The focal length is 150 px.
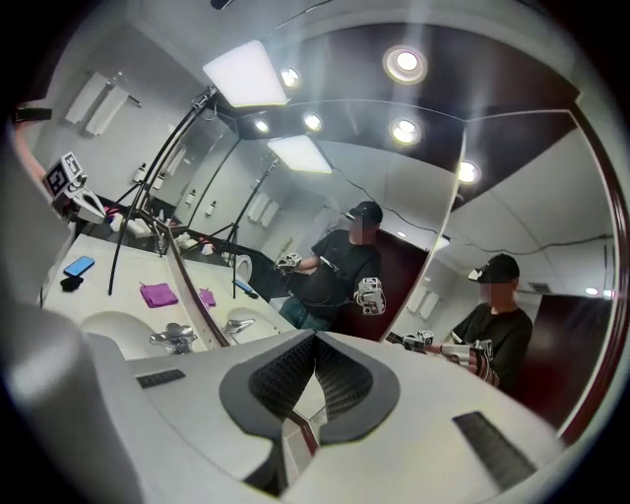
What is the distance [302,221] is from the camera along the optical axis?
6.977 ft

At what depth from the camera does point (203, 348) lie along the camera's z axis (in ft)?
1.408

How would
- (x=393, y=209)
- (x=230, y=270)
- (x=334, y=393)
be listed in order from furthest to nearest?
(x=393, y=209) → (x=230, y=270) → (x=334, y=393)

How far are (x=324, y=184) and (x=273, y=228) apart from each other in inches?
40.38

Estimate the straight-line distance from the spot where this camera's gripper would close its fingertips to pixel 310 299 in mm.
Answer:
984

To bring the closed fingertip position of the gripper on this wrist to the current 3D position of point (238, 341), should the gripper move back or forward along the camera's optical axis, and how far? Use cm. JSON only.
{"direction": "forward", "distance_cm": 48.6}

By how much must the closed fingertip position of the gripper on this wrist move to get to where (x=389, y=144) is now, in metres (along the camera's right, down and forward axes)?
(0.363, -0.596, 0.470)

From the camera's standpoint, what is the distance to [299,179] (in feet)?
7.053

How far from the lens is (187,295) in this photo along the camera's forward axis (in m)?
0.544

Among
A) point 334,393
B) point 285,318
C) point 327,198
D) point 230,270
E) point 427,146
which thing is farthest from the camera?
point 327,198

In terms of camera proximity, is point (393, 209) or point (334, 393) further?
point (393, 209)

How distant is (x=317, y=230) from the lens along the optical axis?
2.286 m

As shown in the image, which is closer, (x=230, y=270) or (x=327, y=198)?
(x=230, y=270)

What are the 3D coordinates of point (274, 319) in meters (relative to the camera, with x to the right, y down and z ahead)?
(-0.289, 0.439, 0.952)

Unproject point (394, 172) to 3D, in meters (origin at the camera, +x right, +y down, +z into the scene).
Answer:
(0.613, -0.652, 0.994)

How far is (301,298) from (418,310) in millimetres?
1696

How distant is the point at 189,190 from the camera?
1.142 meters

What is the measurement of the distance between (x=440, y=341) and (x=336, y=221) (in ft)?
8.138

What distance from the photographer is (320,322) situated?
1031 millimetres

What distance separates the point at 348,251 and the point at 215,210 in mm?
1482

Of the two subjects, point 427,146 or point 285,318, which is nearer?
point 427,146

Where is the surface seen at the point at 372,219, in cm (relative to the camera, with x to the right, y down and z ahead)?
(36.4, -23.7, 90.6)

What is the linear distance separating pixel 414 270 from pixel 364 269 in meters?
0.857

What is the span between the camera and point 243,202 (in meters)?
1.643

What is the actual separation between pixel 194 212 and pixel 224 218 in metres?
0.353

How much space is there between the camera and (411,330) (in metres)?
1.724

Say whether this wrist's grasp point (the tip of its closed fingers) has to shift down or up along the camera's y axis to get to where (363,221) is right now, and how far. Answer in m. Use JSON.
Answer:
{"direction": "up", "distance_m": 0.271}
